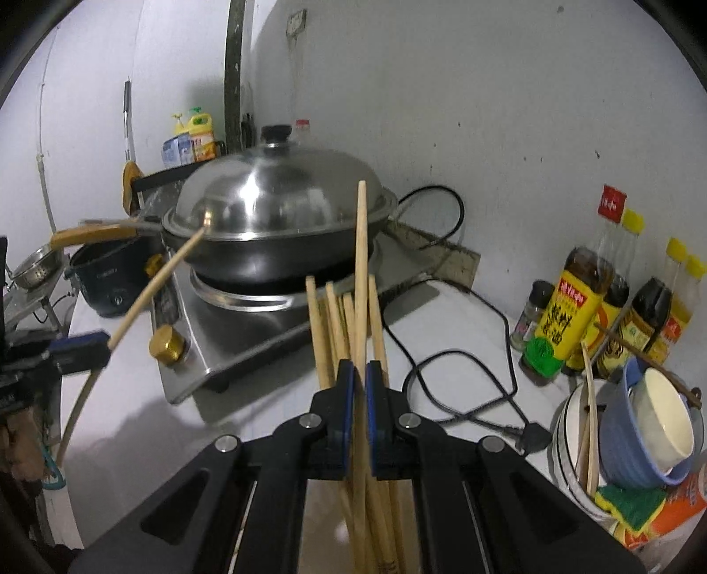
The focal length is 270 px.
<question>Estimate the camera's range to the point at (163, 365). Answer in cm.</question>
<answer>It's 22.5 cm away.</answer>
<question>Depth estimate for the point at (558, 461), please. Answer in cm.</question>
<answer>It's about 17.6 cm away.</answer>
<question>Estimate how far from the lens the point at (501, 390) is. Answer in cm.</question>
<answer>I'd estimate 29.0 cm.</answer>
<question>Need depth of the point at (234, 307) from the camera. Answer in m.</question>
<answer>I'd estimate 0.283 m.</answer>
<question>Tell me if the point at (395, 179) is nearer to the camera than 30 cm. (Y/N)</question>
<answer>N</answer>
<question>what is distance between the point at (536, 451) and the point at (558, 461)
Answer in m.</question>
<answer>They're about 0.040 m apart.</answer>
